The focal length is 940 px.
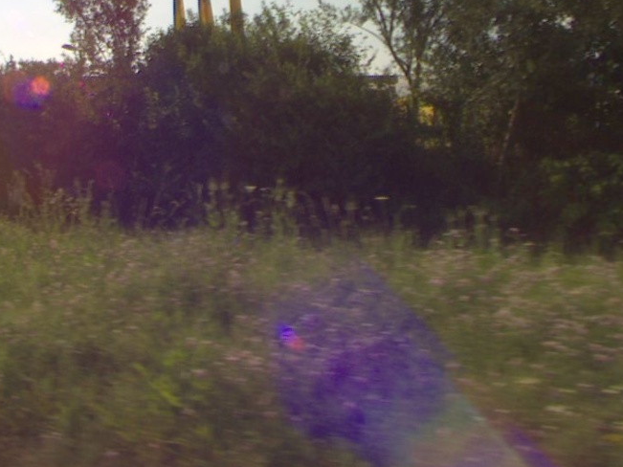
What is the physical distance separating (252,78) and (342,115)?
1.31 m

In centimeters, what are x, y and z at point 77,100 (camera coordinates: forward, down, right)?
(1551, -214, -396)

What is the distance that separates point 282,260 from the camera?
23.9ft

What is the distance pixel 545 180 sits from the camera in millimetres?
13141

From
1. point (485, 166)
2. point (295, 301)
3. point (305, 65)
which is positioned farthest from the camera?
point (305, 65)

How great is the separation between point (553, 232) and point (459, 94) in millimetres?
2465

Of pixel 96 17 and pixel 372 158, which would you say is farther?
pixel 96 17

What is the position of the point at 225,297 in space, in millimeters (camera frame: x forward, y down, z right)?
(5958, 383, -553)

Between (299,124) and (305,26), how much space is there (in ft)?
8.44

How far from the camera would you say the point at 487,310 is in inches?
228

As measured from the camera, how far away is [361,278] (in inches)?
246

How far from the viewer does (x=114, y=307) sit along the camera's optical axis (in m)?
5.67

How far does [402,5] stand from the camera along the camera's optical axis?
14639mm

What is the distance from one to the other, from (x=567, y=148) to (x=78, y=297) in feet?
32.2

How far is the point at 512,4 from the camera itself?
1273cm

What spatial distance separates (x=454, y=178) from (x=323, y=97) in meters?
2.03

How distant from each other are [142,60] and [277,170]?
3.18 m

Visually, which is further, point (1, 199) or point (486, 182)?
point (1, 199)

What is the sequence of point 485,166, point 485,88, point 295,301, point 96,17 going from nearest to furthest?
point 295,301 < point 485,88 < point 485,166 < point 96,17

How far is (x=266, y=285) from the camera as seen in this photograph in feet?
20.1

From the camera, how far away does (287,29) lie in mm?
14676

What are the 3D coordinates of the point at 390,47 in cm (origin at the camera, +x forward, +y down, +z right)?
(1596, -299, 128)

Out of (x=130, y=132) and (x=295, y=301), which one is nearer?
(x=295, y=301)
